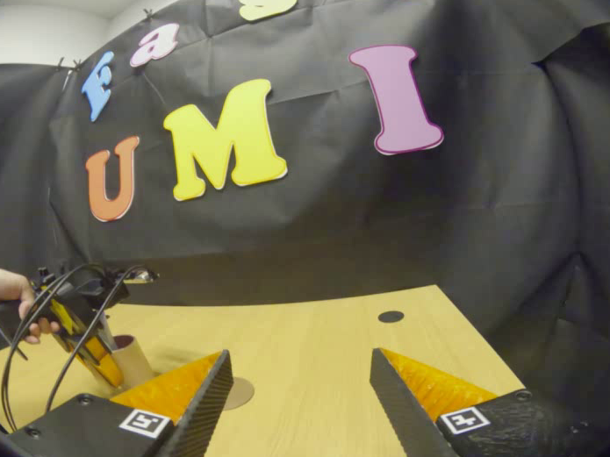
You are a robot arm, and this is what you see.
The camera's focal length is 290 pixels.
Give an estimate of the distance between the surface at column 264, row 396 and the surface at column 284, row 244. I need it in cm. No need to be exact. roughly 40 cm
What's the distance to the surface at column 503, row 101 from the camera position (cm)? No need to be exact. I'd estimate 48 cm.
Under 20 cm from the camera, the surface at column 393, row 370? Yes
Given 100 cm, is the surface at column 277, row 326 nearer the camera than that? Yes
